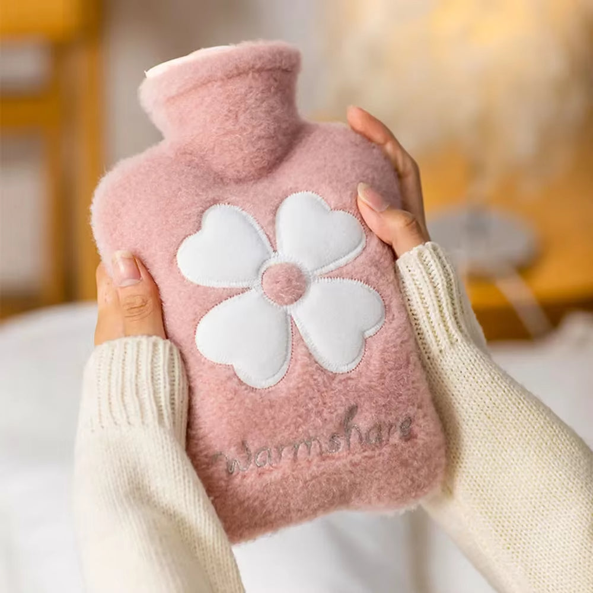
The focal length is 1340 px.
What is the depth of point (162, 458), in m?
0.597
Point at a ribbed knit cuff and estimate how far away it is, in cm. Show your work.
Location: (436, 299)
Opposite edges: (413, 249), (456, 341)
Apparent size = √((456 − 413)² + (341 − 249)²) = 102 px
Real size ≈ 5.1 cm
Depth = focal length × real size / apparent size = 1340 × 5.1 / 102 = 67.0 cm
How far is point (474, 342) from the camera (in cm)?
68.3
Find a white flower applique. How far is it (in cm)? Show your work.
Location: (281, 287)
Opposite edges: (180, 245), (376, 330)
Apparent size = √((376 − 180)² + (330 − 245)²) = 214 px
Real size ≈ 10.1 cm
Depth = focal length × real size / apparent size = 1340 × 10.1 / 214 = 63.2 cm
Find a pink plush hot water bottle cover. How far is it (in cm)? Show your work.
Location: (273, 295)
Opposite edges: (195, 53), (344, 504)
Apparent size = √((344 − 195)² + (504 − 53)²) = 475 px
Real size ≈ 22.4 cm
Depth = focal length × real size / apparent size = 1340 × 22.4 / 475 = 63.2 cm
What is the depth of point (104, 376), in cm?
62.1
